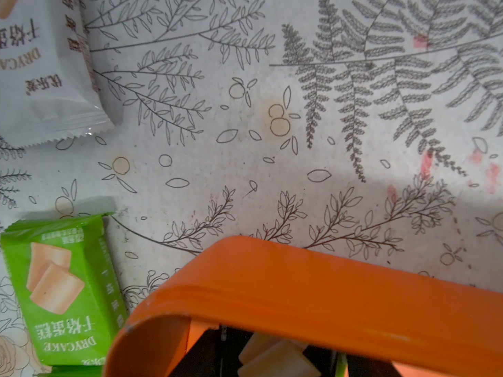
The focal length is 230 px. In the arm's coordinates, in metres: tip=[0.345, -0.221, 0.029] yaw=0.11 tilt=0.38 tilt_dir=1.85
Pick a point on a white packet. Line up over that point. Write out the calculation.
White packet: pixel (17, 71)
Going straight down, the gripper lands at: (278, 336)
Gap right in the picture ~ -0.108 m
Gap up in the picture ~ 0.103 m
Picture right, in the arm's axes = (cos(yaw), sin(yaw)) = (cos(0.11), sin(0.11)) = (0.994, 0.110)
Picture up, in the arm's axes = (-sin(yaw), cos(yaw)) = (-0.110, 0.994)
Move = gap right * picture right + gap up * picture up = -0.108 * (0.994, 0.110) + 0.103 * (-0.110, 0.994) = (-0.119, 0.091) m
Target = tip + move = (0.345, -0.221) + (-0.119, 0.091) = (0.226, -0.130) m
Distance to move = sqrt((-0.119)**2 + 0.091**2) = 0.150 m
Lined up before moving (within 0.02 m)? 0.150 >= 0.02, so no
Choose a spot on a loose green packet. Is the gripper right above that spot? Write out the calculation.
Loose green packet: pixel (64, 289)
Going straight down, the gripper lands at: (278, 336)
Gap right in the picture ~ -0.099 m
Gap up in the picture ~ 0.014 m
Picture right, in the arm's axes = (cos(yaw), sin(yaw)) = (cos(0.11), sin(0.11)) = (0.994, 0.110)
Picture up, in the arm's axes = (-sin(yaw), cos(yaw)) = (-0.110, 0.994)
Move = gap right * picture right + gap up * picture up = -0.099 * (0.994, 0.110) + 0.014 * (-0.110, 0.994) = (-0.100, 0.003) m
Target = tip + move = (0.345, -0.221) + (-0.100, 0.003) = (0.245, -0.218) m
Distance to move = sqrt((-0.100)**2 + 0.003**2) = 0.100 m
Lined up (within 0.02 m)? 0.100 >= 0.02, so no
